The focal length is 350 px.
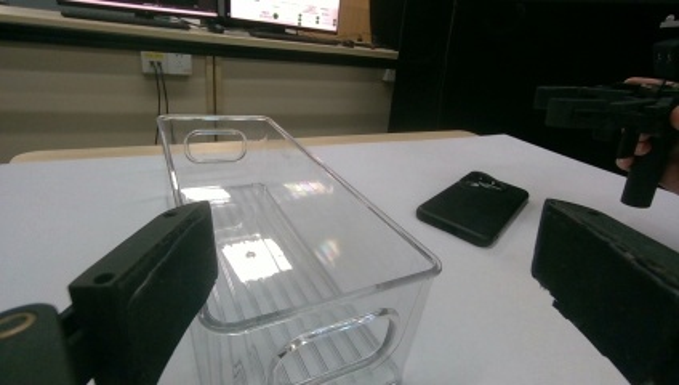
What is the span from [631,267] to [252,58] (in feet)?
4.049

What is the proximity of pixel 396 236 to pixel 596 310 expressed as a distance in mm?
106

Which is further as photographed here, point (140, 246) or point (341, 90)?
point (341, 90)

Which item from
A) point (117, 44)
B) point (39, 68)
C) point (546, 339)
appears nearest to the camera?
point (546, 339)

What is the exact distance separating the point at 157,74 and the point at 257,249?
1.313 metres

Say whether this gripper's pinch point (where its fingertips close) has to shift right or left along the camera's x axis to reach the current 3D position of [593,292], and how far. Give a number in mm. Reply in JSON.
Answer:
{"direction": "right", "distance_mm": 44}

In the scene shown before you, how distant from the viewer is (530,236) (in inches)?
13.49

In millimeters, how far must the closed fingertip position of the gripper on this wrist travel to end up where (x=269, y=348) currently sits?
59

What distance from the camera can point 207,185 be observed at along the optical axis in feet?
1.141

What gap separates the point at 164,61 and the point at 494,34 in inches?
50.46

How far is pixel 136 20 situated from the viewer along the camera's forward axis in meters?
1.441

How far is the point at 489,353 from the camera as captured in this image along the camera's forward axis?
204mm

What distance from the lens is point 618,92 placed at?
0.323 meters

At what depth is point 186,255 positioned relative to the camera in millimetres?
77

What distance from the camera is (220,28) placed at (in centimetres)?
158.7

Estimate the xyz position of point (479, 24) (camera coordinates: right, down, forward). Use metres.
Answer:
(0.579, -0.696, 1.435)

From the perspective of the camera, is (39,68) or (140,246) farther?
(39,68)

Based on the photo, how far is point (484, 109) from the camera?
1.441 m

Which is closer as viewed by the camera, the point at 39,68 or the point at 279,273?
the point at 279,273

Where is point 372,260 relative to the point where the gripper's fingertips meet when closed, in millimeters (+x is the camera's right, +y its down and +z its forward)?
(9, 31, 85)

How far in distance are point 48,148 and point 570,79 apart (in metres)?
1.810

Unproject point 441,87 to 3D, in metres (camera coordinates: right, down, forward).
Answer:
(0.455, -0.474, 1.565)

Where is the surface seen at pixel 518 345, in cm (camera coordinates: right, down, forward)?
(10.9, 9.4, 21.3)

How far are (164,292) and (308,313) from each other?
2.45 inches

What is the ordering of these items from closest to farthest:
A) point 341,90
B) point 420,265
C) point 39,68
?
1. point 420,265
2. point 39,68
3. point 341,90

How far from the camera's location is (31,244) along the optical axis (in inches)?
9.67

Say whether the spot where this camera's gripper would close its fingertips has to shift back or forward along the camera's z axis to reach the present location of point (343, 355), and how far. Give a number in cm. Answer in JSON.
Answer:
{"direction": "forward", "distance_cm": 7.7}
